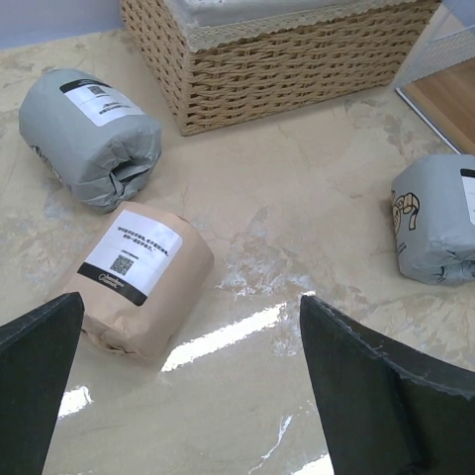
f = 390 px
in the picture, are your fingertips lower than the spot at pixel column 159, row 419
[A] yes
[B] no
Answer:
B
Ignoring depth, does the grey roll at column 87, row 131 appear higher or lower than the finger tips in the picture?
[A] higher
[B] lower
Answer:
A
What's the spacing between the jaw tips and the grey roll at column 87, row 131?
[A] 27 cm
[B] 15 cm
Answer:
A
